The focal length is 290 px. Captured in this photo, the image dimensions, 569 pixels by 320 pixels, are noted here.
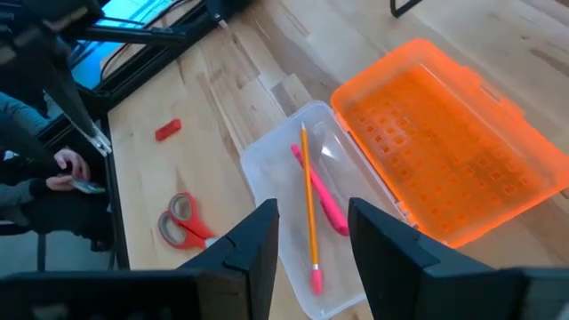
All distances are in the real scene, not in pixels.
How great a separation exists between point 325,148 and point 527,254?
0.730ft

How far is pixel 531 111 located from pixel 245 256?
0.35 m

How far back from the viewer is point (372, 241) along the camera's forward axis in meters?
0.08

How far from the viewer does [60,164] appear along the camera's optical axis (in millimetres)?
642

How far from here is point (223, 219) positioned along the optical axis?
0.38 m

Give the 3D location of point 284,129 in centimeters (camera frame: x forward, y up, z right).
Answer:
(37.5, 4.2, -0.9)

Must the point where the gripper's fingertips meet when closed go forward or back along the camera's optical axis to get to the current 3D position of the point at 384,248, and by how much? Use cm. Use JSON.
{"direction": "back", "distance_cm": 3.6}

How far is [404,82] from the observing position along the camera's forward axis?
0.35 m

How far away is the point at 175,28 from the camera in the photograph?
0.59 metres

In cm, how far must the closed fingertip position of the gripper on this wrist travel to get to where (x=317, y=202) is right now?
23.5

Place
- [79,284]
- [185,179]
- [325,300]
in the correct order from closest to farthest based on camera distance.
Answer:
[79,284]
[325,300]
[185,179]

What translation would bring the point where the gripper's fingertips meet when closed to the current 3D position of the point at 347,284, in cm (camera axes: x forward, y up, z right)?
(18.9, -10.9, 4.8)

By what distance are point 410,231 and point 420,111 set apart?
0.29 m

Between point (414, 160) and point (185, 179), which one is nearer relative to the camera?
point (414, 160)

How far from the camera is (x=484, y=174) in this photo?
0.29 m

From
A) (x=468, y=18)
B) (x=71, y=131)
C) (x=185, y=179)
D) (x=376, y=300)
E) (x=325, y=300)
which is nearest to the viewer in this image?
(x=376, y=300)

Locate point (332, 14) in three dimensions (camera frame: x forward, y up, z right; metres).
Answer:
(0.466, 0.240, 0.068)

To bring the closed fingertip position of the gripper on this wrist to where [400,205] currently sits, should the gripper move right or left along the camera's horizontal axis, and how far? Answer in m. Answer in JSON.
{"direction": "right", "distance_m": 0.096}

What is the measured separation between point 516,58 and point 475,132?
10.4cm

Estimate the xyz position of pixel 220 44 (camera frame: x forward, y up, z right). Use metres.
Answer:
(0.557, 0.229, -0.136)

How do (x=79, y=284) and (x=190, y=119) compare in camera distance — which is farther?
(x=190, y=119)

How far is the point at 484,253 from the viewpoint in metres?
0.26

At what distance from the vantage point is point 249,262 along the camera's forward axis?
0.198 ft

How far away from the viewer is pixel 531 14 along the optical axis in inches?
12.78

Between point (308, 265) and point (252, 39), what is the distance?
1.330ft

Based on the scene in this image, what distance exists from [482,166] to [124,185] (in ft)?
1.79

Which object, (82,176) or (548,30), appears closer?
(548,30)
